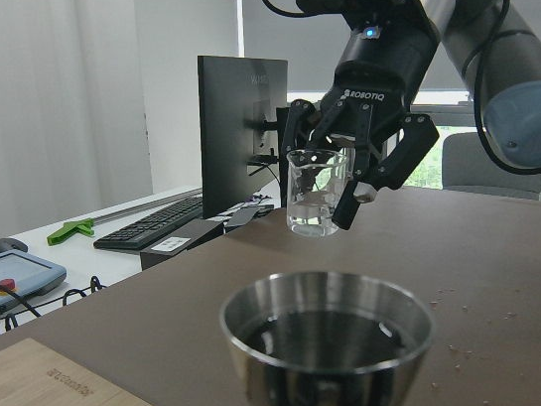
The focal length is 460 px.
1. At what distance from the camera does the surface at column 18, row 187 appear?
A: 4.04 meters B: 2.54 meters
B
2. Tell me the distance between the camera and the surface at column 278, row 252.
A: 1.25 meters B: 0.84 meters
B
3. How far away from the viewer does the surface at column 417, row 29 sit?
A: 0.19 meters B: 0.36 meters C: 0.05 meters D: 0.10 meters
B
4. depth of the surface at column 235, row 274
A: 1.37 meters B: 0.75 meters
B
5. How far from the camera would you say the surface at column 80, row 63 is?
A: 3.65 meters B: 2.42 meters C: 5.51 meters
B
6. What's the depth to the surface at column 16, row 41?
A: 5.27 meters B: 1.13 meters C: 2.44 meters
C
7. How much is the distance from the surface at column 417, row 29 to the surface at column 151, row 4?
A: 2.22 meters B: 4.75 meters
A
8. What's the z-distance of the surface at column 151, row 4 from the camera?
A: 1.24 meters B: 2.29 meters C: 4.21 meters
B
